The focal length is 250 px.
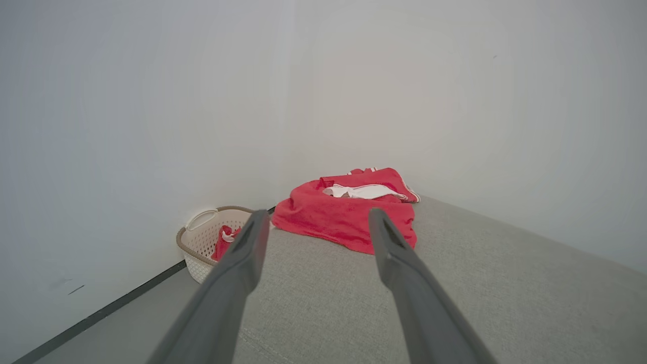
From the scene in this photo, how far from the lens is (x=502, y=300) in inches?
12.14

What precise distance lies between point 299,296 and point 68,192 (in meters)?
0.477

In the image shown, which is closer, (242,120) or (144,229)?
(144,229)

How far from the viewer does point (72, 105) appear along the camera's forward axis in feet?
1.349

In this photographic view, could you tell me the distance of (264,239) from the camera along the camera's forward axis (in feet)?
0.293

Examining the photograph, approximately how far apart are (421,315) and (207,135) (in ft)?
2.301

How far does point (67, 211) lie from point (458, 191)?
0.913 m

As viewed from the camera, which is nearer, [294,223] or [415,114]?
[294,223]

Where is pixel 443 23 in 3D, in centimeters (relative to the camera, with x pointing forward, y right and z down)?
(60.0, 30.1, -37.7)

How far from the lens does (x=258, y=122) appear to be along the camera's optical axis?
0.812 metres

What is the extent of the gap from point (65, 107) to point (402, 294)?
0.591 metres

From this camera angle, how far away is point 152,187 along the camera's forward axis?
1.884ft

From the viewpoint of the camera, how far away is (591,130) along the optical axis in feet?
1.770

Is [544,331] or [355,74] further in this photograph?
[355,74]

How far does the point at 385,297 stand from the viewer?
12.35 inches

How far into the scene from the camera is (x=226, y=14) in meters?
0.598

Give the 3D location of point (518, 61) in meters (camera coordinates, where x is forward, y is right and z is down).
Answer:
(0.562, 0.463, -0.267)

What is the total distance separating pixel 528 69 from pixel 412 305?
2.399 ft

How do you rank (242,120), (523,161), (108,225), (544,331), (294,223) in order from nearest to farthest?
1. (544,331)
2. (294,223)
3. (108,225)
4. (523,161)
5. (242,120)

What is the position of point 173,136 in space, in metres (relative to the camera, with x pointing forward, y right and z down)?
(0.581, -0.351, -0.091)

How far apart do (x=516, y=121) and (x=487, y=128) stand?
0.211 ft

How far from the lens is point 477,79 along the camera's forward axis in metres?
0.606

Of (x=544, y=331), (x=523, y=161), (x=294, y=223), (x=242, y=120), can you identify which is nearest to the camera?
(x=544, y=331)
